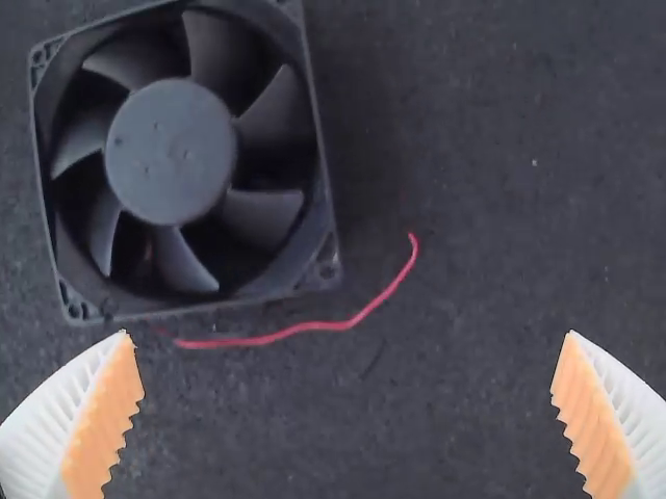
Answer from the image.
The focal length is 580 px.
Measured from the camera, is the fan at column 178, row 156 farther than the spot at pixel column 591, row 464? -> Yes
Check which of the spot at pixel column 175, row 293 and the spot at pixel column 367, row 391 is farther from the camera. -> The spot at pixel column 367, row 391
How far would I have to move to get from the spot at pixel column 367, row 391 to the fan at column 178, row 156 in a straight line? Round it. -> 11 cm
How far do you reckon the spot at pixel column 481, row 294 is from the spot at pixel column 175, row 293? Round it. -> 10 cm
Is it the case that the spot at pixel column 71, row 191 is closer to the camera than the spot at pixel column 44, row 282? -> Yes
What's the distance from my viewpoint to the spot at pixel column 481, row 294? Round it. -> 20 cm
